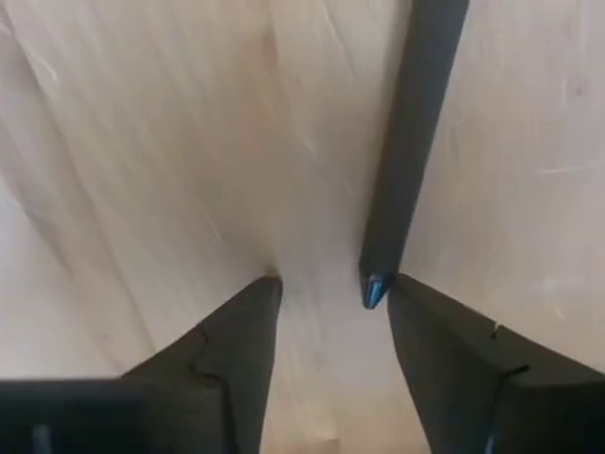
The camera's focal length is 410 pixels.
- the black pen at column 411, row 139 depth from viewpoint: 0.080 meters
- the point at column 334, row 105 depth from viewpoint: 0.076 meters
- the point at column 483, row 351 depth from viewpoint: 0.064 meters
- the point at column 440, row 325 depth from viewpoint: 0.075 meters
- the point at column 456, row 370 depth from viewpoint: 0.069 meters
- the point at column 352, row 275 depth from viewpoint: 0.095 meters
